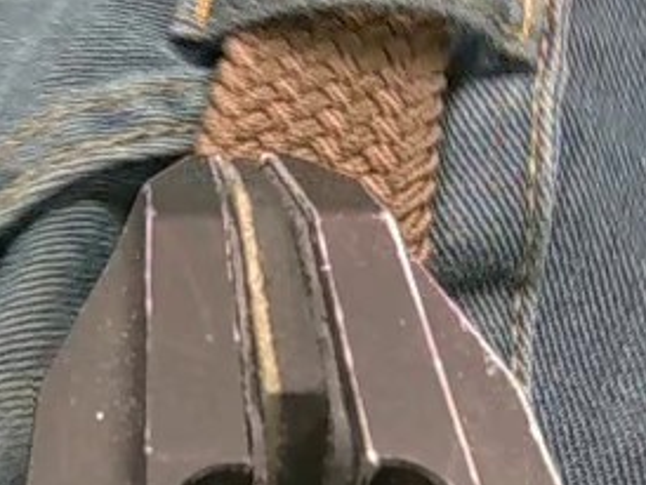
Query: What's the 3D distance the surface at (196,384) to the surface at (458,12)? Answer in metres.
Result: 0.071
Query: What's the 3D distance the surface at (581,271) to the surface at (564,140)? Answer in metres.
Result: 0.018
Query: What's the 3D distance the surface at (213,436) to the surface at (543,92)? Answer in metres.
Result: 0.078
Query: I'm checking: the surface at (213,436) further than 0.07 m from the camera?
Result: no
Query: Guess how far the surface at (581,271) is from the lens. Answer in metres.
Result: 0.114
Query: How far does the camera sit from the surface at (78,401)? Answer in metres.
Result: 0.060
